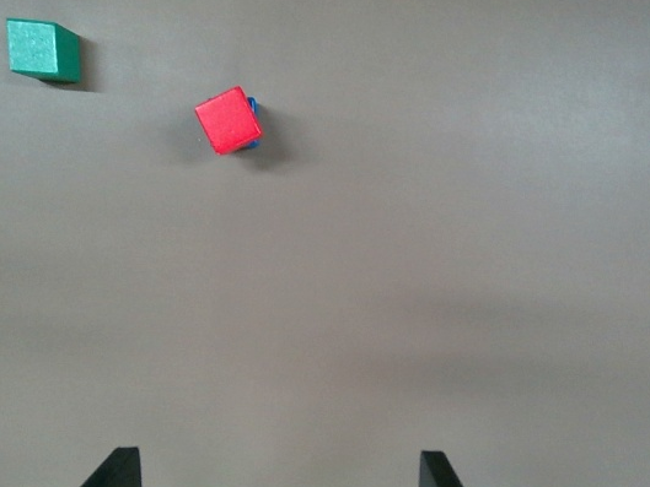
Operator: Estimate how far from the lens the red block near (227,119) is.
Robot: 45.2 cm
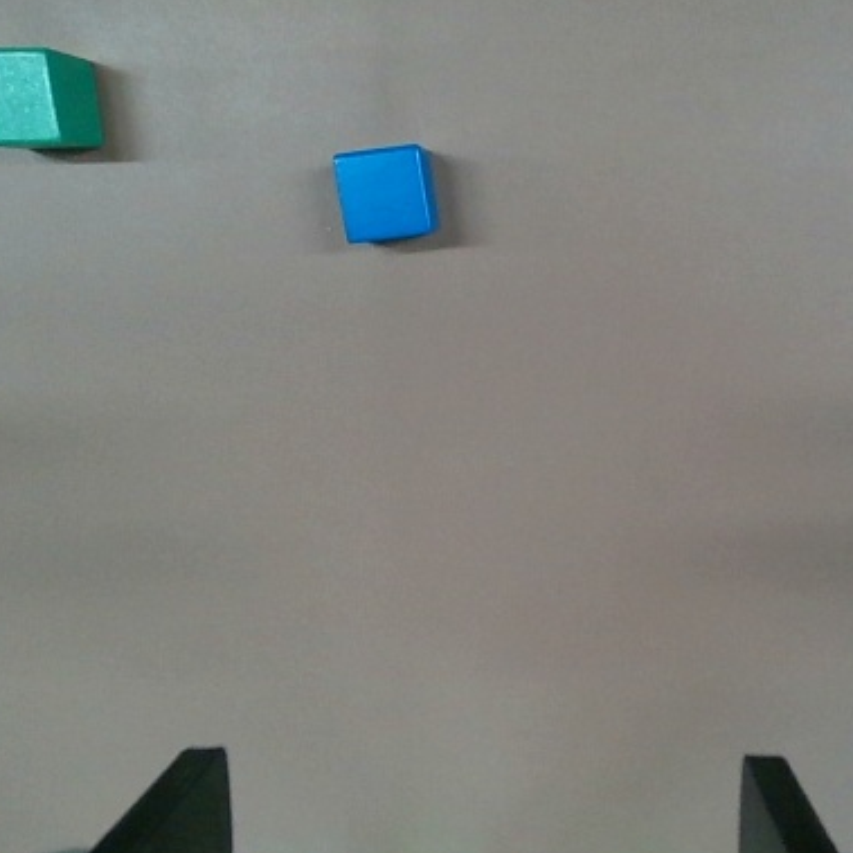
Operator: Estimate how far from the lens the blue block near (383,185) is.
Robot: 49.2 cm
